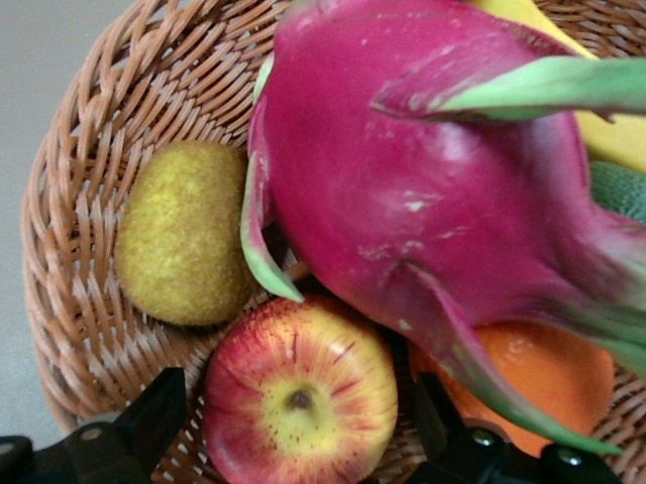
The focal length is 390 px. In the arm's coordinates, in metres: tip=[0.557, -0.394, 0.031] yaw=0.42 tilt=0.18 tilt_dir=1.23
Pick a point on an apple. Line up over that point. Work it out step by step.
Apple: at (301, 387)
Where the gripper would land: (301, 394)
Gap right in the image ≈ -0.002 m
Gap up in the image ≈ 0.015 m
Image right, in the arm's axes = (cos(yaw), sin(yaw)) = (cos(0.42), sin(0.42)) = (0.913, 0.408)
Image up, in the arm's axes = (-sin(yaw), cos(yaw)) = (-0.408, 0.913)
Move = gap right × image right + gap up × image up = -0.002 × (0.913, 0.408) + 0.015 × (-0.408, 0.913) = (-0.008, 0.013) m
New position = tip + move = (0.557, -0.394) + (-0.008, 0.013) = (0.549, -0.381) m
Length of the move = √((-0.008)² + 0.013²) = 0.015 m
Lined up before moving (within 0.02 m)? 0.015 < 0.02, so yes
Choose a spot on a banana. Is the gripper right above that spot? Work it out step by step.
Banana: at (618, 141)
Where the gripper would land: (301, 394)
Gap right in the image ≈ 0.135 m
Gap up in the image ≈ 0.104 m
Image right, in the arm's axes = (cos(yaw), sin(yaw)) = (cos(0.42), sin(0.42)) = (0.913, 0.408)
Image up, in the arm's axes = (-sin(yaw), cos(yaw)) = (-0.408, 0.913)
Move = gap right × image right + gap up × image up = 0.135 × (0.913, 0.408) + 0.104 × (-0.408, 0.913) = (0.081, 0.150) m
New position = tip + move = (0.557, -0.394) + (0.081, 0.150) = (0.638, -0.244) m
Length of the move = √(0.081² + 0.150²) = 0.170 m
Lined up (within 0.02 m)? 0.170 ≥ 0.02, so no
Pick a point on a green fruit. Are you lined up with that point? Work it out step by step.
Green fruit: at (180, 266)
Where the gripper would land: (301, 394)
Gap right in the image ≈ -0.040 m
Gap up in the image ≈ 0.054 m
Image right, in the arm's axes = (cos(yaw), sin(yaw)) = (cos(0.42), sin(0.42)) = (0.913, 0.408)
Image up, in the arm's axes = (-sin(yaw), cos(yaw)) = (-0.408, 0.913)
Move = gap right × image right + gap up × image up = -0.040 × (0.913, 0.408) + 0.054 × (-0.408, 0.913) = (-0.059, 0.033) m
New position = tip + move = (0.557, -0.394) + (-0.059, 0.033) = (0.498, -0.361) m
Length of the move = √((-0.059)² + 0.033²) = 0.068 m
Lined up (within 0.02 m)? 0.068 ≥ 0.02, so no
